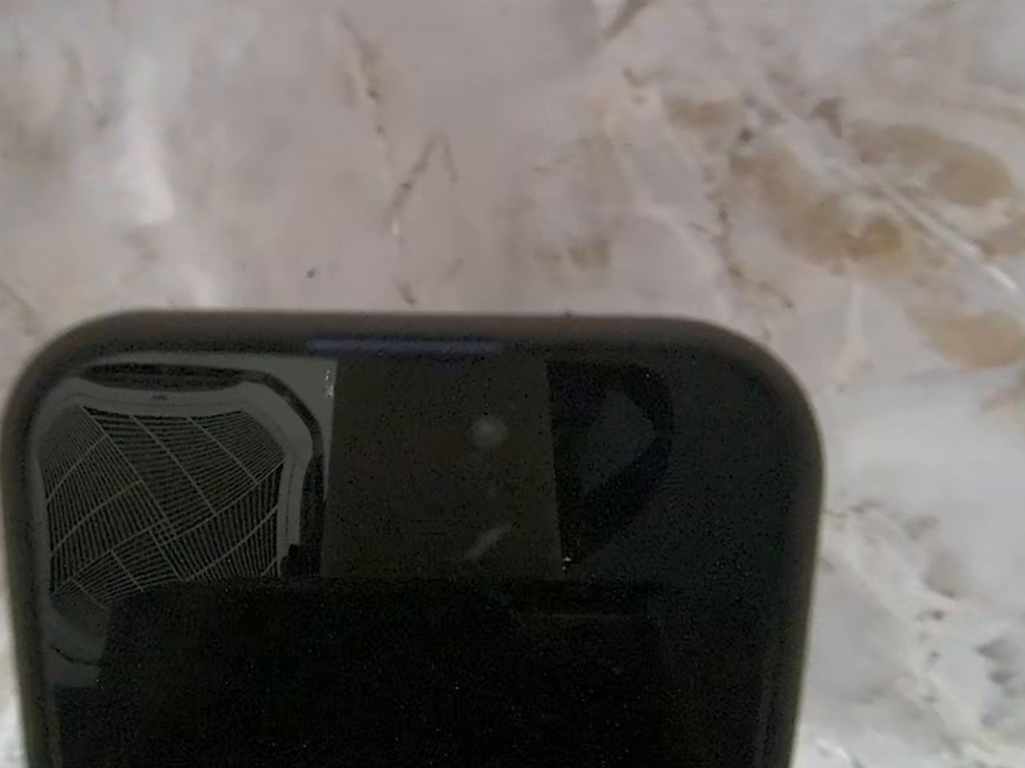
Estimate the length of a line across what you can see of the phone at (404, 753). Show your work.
Real size: about 7.5 cm
Edge pixels: (28, 753), (789, 753)
Size in pixels = 789 - 28 = 761 px
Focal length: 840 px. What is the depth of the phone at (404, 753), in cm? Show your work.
Depth = focal length * real size / size in pixels = 840 * 7.5 / 761 = 8.3 cm
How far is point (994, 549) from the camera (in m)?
0.11
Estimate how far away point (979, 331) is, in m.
0.11
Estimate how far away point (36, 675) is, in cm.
8.3
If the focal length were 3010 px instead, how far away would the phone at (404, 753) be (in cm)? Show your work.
Depth = focal length * real size / size in pixels = 3010 * 7.5 / 761 = 29.7 cm
